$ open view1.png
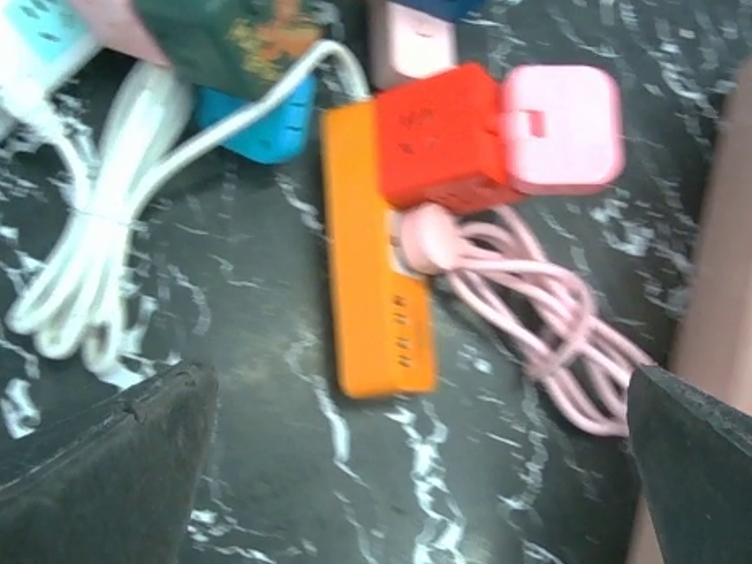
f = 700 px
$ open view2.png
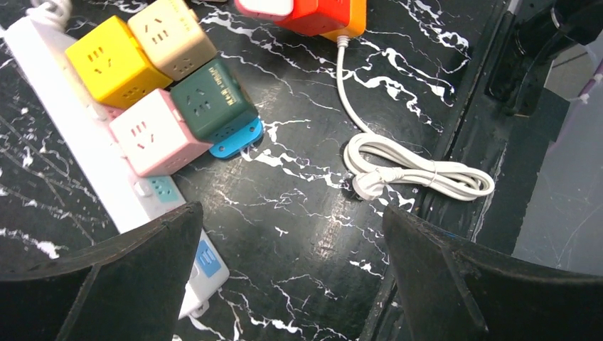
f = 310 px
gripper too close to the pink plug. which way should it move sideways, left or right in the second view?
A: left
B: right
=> B
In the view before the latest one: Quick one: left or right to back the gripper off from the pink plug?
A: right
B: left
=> B
